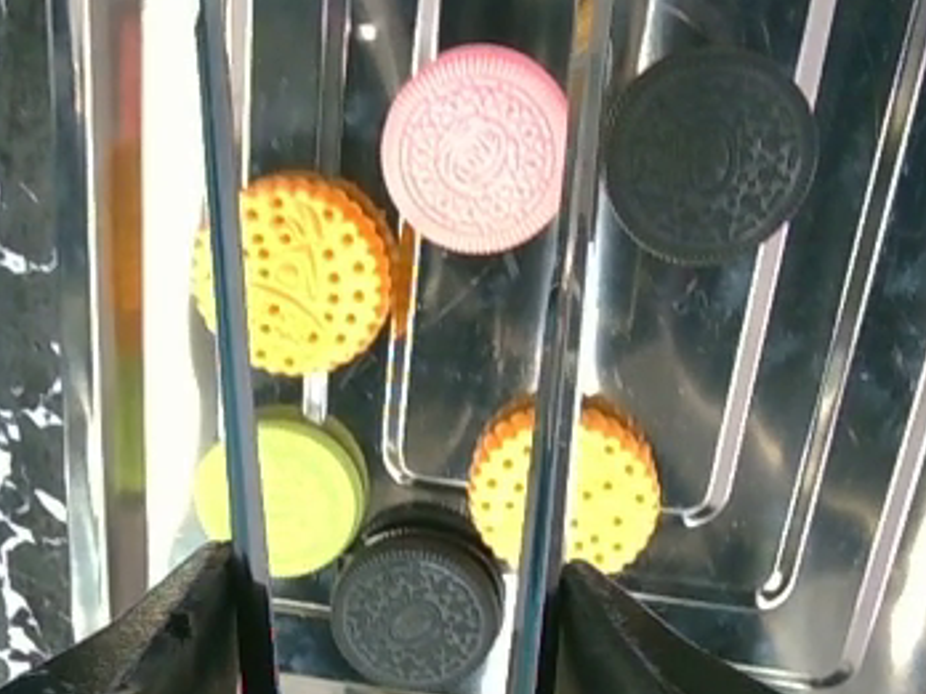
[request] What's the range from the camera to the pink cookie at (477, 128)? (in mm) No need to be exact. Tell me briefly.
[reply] About 235 millimeters from the camera.
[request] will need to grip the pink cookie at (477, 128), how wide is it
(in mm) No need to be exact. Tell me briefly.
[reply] 41 millimeters or so.
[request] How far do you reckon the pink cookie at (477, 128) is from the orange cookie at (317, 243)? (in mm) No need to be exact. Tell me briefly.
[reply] Approximately 45 millimeters.
